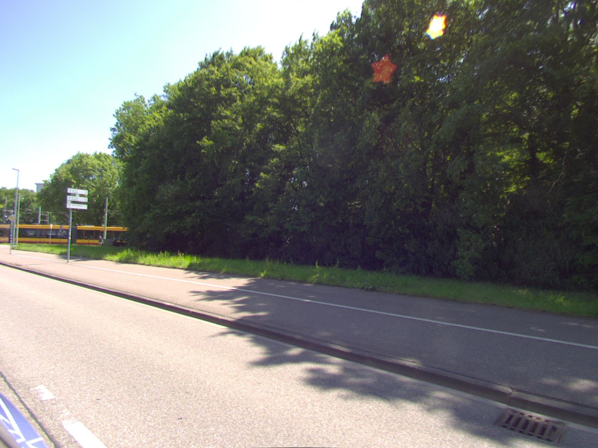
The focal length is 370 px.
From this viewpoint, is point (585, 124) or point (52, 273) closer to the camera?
point (585, 124)

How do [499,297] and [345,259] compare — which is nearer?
[499,297]

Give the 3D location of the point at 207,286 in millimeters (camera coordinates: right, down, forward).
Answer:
(-2860, 1916, 11717)

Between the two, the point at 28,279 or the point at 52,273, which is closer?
the point at 28,279

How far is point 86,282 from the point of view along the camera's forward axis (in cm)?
1312

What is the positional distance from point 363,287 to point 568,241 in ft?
22.4

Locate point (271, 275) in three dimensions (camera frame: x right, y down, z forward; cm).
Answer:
(-94, 175, 1304)

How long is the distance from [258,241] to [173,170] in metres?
9.77

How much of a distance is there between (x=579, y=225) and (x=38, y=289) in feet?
53.3

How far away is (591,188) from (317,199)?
1162cm

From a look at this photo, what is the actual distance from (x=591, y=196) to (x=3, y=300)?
16.5 meters

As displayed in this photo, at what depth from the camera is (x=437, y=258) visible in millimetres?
14490

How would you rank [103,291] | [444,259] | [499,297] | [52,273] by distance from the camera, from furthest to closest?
[52,273] → [444,259] → [103,291] → [499,297]

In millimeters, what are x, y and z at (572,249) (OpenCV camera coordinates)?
(8494, 766, 11555)

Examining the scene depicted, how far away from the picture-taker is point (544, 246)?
11990mm

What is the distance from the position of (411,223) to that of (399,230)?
1238mm

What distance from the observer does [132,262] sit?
19950 mm

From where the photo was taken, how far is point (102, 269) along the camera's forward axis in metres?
18.3

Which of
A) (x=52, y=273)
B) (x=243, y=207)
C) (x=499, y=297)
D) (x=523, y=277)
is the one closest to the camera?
(x=499, y=297)

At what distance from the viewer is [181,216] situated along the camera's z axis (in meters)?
26.3

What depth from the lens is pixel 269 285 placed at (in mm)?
11595

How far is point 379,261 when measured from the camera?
17.9m

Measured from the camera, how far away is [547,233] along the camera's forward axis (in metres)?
11.8
